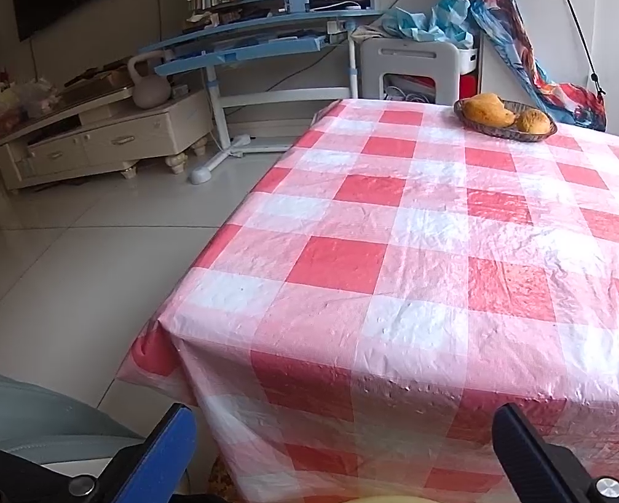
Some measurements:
direct distance the red-and-white checked cloth at (468, 246)–the blue study desk at (257, 35) (centimetres): 112.7
the point at (380, 67) distance from lens (centimetres): 119.6
depth order the blue study desk at (257, 35) vs the red-and-white checked cloth at (468, 246) - farther: blue study desk
